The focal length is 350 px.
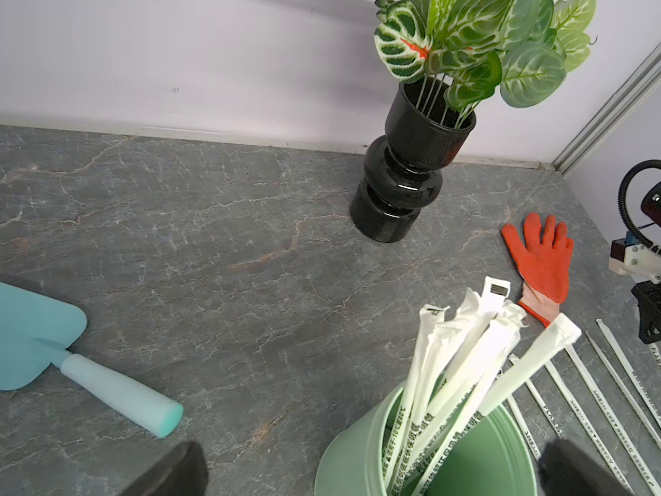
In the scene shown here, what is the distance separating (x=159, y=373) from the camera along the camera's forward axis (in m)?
0.330

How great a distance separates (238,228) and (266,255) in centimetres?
4.8

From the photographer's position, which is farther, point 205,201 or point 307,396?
point 205,201

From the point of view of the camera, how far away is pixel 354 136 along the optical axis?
1.934ft

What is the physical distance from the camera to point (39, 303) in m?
0.334

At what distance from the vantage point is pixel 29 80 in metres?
0.440

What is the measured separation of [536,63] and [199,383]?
1.343 ft

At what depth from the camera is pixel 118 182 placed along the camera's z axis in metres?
0.433

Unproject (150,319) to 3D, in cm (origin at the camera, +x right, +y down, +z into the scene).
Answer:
(-17.1, 6.6, 35.5)

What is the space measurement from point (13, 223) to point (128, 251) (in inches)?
4.05

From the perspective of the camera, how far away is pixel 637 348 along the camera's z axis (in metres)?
0.494

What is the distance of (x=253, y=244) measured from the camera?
0.431 metres

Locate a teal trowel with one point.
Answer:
[26,344]

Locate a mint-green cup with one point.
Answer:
[349, 473]

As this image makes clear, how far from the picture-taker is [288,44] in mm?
464

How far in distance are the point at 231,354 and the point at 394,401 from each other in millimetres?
191

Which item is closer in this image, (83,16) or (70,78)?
(83,16)

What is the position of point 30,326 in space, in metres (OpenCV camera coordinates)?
(-0.251, 0.063, 0.322)

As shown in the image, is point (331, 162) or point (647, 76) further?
point (647, 76)
